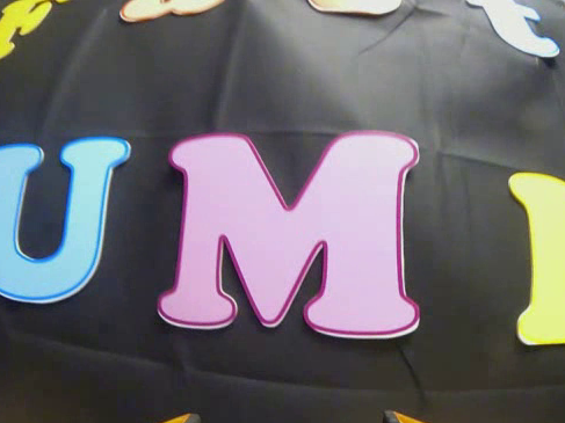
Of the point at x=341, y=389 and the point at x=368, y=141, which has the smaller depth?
the point at x=341, y=389
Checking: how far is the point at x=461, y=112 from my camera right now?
~60.1 centimetres
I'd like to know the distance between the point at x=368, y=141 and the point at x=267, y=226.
~21.9 centimetres
